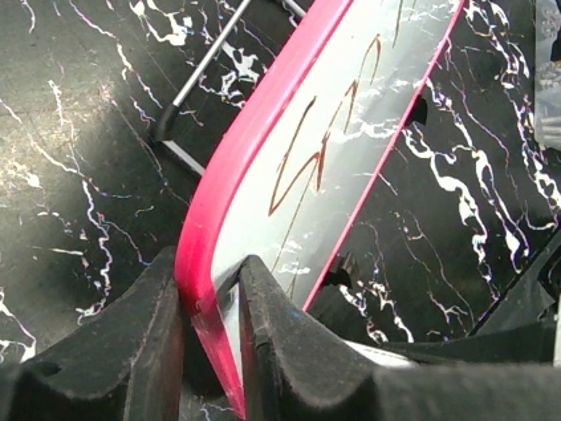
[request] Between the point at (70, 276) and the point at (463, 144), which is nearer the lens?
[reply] the point at (70, 276)
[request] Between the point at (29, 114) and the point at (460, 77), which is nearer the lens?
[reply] the point at (29, 114)
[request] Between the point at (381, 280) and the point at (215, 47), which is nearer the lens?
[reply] the point at (215, 47)
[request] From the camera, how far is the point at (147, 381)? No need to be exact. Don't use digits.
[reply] seven centimetres
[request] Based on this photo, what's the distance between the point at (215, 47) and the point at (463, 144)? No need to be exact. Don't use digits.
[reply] twenty-four centimetres
